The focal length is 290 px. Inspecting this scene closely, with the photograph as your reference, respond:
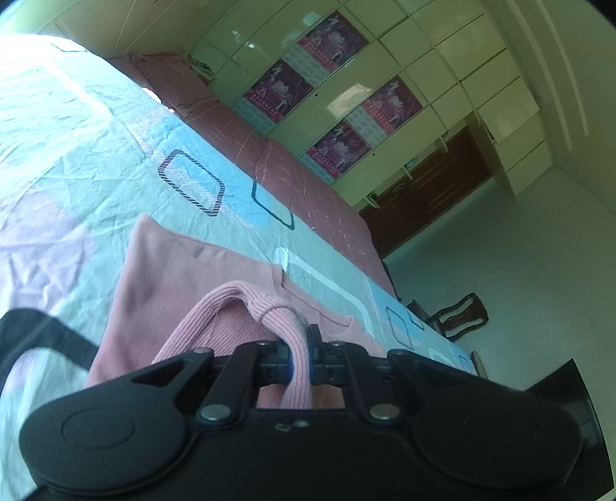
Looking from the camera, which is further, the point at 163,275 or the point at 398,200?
the point at 398,200

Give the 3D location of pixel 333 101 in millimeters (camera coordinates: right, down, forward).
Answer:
(263, -1335, 2128)

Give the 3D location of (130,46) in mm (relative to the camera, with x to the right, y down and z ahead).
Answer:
(-772, -970, 843)

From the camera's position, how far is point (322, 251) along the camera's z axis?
58.7 cm

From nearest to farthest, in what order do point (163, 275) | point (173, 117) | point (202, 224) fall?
point (163, 275) → point (202, 224) → point (173, 117)

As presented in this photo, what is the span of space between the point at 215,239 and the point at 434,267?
335.5cm

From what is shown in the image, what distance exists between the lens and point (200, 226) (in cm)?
34.1

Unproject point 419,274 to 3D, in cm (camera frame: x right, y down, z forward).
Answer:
(145.3, 16.1, 335.2)

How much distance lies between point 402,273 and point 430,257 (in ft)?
1.391

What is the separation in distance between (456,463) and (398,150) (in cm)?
276.1

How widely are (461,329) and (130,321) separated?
2.967m

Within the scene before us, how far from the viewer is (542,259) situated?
7.068ft

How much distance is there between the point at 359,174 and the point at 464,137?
1.500 m

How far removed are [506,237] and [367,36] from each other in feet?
8.197

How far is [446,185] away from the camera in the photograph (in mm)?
3167

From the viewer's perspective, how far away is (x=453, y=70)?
1862 mm

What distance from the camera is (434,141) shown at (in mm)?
2514

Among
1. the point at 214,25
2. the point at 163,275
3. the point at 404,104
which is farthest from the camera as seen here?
the point at 404,104

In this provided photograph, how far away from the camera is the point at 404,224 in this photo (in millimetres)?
3527

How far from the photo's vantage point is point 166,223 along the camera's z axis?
296 mm

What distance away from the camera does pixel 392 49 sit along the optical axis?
1.797m

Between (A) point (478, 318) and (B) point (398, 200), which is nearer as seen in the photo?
(A) point (478, 318)

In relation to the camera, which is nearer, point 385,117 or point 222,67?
point 222,67
